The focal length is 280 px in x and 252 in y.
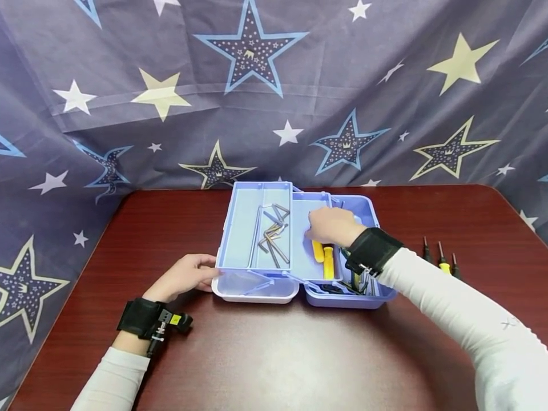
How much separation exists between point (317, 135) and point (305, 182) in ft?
0.52

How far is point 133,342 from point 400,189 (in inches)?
28.19

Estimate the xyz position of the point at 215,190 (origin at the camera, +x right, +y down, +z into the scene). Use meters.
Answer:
(-0.162, -0.047, 0.770)

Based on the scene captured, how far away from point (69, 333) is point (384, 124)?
78.8cm

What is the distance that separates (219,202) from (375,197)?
0.42 metres

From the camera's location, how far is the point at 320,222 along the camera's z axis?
46.6 centimetres

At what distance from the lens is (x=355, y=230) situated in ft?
1.39

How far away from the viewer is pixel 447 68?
552 millimetres

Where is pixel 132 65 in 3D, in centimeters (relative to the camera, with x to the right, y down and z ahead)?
(-26.3, -28.7, 50.7)

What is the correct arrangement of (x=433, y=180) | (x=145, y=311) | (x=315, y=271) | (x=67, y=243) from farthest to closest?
(x=433, y=180), (x=67, y=243), (x=315, y=271), (x=145, y=311)

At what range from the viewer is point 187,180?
0.74m

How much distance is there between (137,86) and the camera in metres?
0.54

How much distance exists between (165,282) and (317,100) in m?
0.46

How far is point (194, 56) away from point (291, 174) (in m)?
0.36

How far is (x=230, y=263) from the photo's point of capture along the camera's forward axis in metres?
0.47

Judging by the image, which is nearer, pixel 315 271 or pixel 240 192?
pixel 315 271

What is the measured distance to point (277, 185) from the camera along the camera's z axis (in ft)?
1.97

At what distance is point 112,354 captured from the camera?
0.39 metres

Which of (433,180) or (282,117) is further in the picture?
(433,180)

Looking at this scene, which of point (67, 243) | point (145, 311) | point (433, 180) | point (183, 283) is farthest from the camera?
point (433, 180)

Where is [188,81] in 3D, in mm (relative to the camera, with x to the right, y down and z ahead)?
(-172, -276, 554)

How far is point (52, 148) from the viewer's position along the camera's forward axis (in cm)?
41.7

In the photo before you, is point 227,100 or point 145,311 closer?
point 145,311
